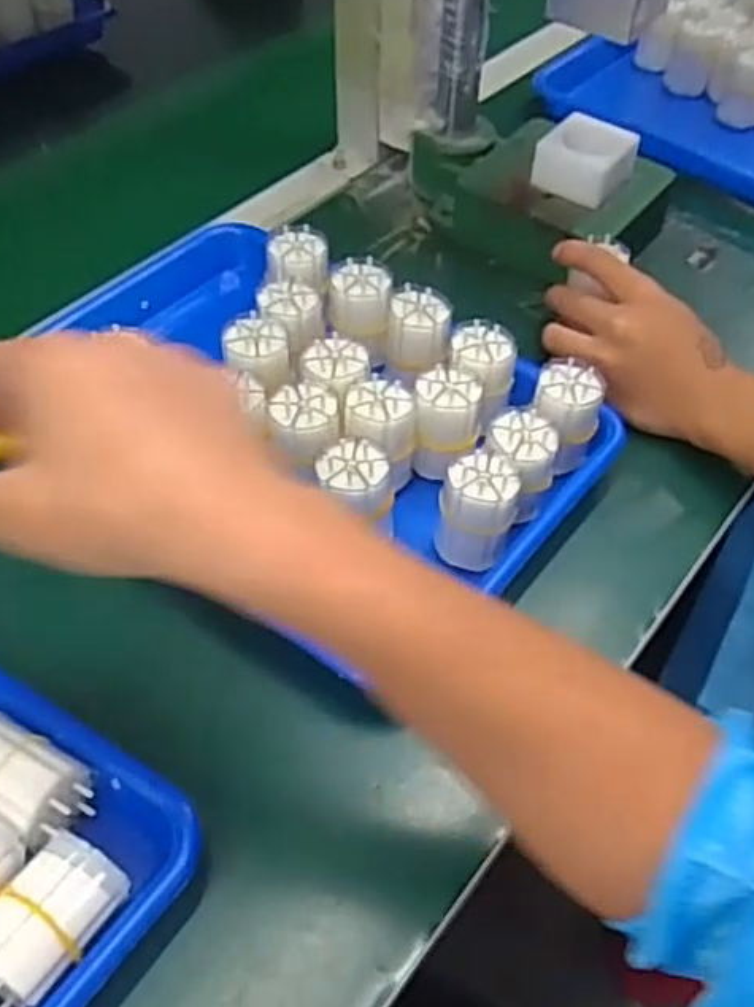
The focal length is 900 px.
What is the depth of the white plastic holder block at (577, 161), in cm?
65.7
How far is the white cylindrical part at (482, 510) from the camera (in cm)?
47.5
